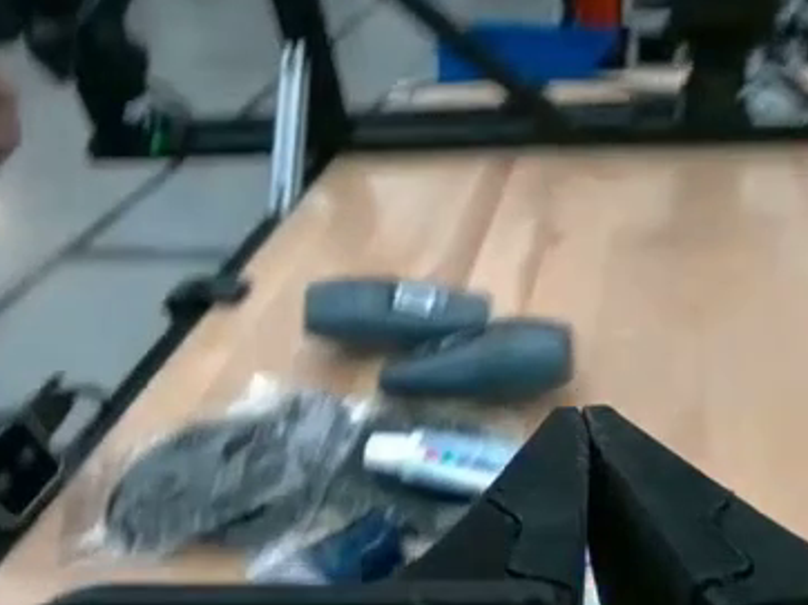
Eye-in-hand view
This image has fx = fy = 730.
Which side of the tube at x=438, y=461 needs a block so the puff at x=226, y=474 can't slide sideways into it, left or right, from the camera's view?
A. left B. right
A
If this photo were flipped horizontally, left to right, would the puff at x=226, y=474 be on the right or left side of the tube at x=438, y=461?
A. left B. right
B
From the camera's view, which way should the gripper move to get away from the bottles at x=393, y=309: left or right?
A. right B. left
A
